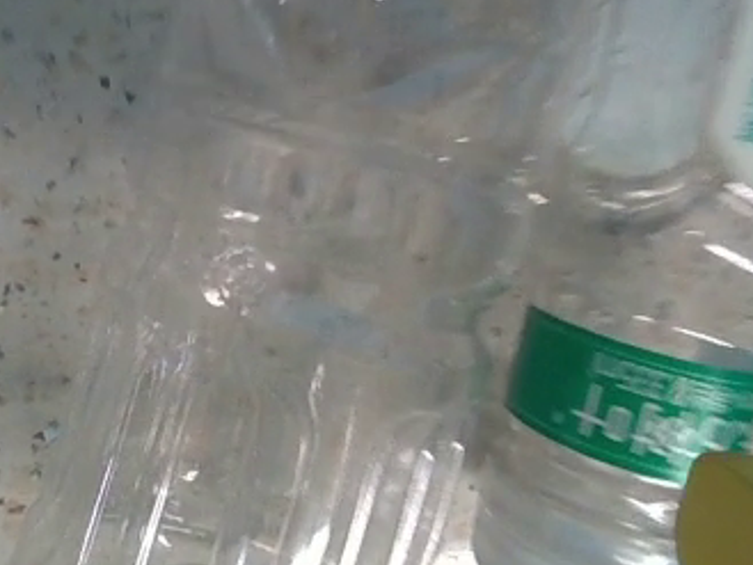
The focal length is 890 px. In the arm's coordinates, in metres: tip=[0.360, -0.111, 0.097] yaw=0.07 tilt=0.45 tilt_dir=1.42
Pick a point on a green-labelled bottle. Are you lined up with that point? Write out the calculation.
Green-labelled bottle: pixel (621, 410)
Spot straight below the gripper: (235, 331)
Offset right in the image: about 0.056 m
Offset up in the image: about -0.003 m
Image right, in the arm's axes = (cos(yaw), sin(yaw)) = (cos(0.07), sin(0.07)) = (0.998, 0.070)
Image up, in the arm's axes = (-sin(yaw), cos(yaw)) = (-0.070, 0.998)
Move = offset right * image right + offset up * image up = 0.056 * (0.998, 0.070) + (-0.003) * (-0.070, 0.998) = (0.056, 0.001) m
Goal = tip + move = (0.360, -0.111) + (0.056, 0.001) = (0.416, -0.110) m
Length of the move = sqrt(0.056^2 + 0.001^2) = 0.056 m
Lined up (within 0.02 m)? 0.056 >= 0.02, so no
